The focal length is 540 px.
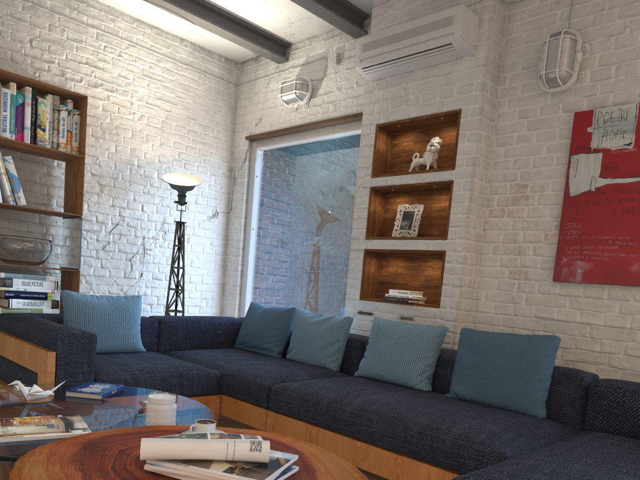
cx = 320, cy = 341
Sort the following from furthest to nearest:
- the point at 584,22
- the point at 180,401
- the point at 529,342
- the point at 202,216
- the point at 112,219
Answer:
the point at 202,216
the point at 112,219
the point at 584,22
the point at 529,342
the point at 180,401

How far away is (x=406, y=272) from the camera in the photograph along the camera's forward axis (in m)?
3.92

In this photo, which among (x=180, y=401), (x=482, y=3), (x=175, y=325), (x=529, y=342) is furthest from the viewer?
(x=175, y=325)

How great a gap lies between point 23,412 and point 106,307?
159cm

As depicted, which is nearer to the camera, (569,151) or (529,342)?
(529,342)

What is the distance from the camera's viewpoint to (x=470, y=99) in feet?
11.0

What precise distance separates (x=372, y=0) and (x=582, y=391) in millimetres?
3114

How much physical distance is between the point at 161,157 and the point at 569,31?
333cm

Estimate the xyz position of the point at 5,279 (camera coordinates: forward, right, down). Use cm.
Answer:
(377, -217, -43)

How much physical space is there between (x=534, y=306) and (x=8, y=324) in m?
3.09

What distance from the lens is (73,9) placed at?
4162mm

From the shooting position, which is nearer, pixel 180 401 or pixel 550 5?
pixel 180 401

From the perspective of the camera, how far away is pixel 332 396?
111 inches

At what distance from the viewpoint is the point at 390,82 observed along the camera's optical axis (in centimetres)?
379

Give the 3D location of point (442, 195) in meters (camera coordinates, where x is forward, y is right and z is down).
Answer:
(3.71, 0.83, -1.00)

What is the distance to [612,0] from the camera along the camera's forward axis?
296 centimetres

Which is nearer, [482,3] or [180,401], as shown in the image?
[180,401]

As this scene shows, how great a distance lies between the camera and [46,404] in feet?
7.05

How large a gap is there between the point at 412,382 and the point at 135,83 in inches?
138

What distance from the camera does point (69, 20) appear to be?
163 inches

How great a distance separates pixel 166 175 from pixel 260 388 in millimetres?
2394

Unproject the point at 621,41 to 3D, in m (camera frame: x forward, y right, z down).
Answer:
(2.93, 1.62, -1.61)

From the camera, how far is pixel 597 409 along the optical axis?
2.61 meters
